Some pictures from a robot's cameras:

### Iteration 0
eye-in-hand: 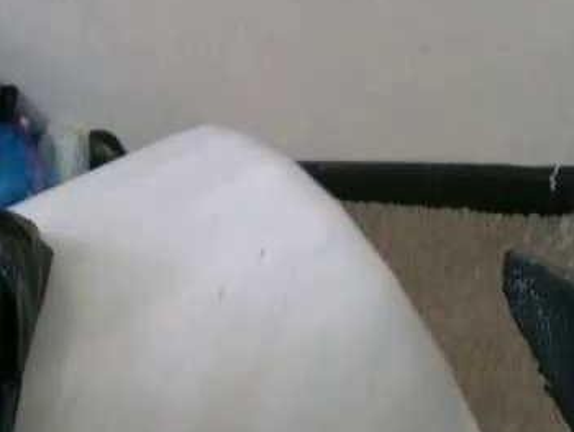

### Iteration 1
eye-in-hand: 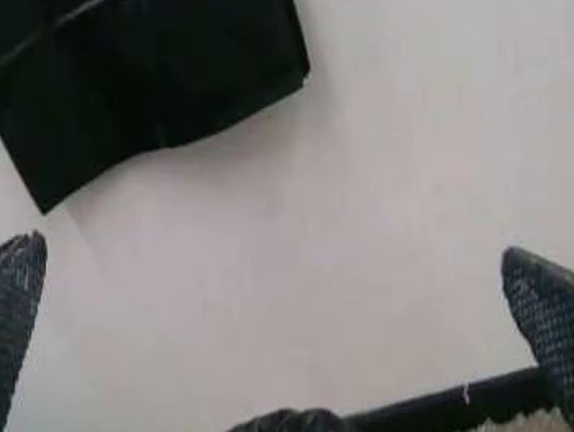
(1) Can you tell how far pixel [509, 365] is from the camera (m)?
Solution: around 0.646 m
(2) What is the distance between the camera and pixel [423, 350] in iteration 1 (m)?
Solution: around 0.641 m
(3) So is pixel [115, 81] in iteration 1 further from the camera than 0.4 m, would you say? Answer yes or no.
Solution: yes
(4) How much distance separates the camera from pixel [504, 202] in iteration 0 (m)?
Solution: around 0.577 m
